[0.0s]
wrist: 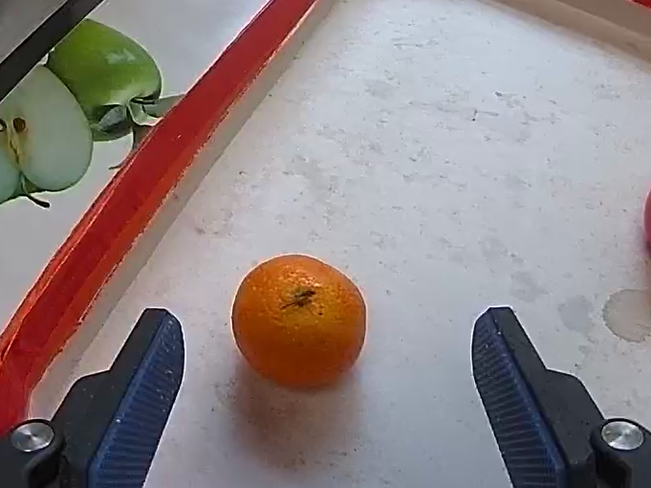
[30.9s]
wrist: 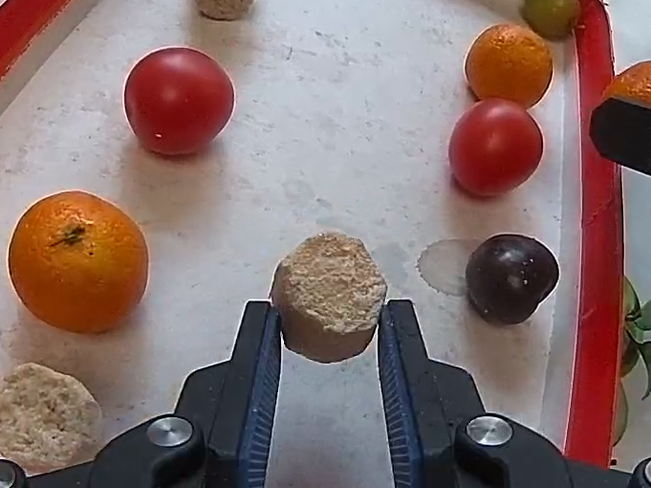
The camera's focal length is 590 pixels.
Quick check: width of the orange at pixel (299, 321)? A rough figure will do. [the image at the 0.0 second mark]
In reality, the orange at pixel (299, 321) is 36 millimeters wide.
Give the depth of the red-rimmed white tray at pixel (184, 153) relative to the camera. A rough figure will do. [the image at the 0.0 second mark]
Along the camera's viewing axis, the red-rimmed white tray at pixel (184, 153) is 186 millimeters out.
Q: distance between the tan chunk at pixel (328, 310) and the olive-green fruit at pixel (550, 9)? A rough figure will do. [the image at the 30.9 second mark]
Measured in 3D, the distance from the tan chunk at pixel (328, 310) to the olive-green fruit at pixel (550, 9) is 205 millimeters.
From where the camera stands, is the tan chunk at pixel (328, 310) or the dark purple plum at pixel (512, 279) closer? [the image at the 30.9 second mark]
Looking at the tan chunk at pixel (328, 310) and the dark purple plum at pixel (512, 279), the camera sits closer to the tan chunk.
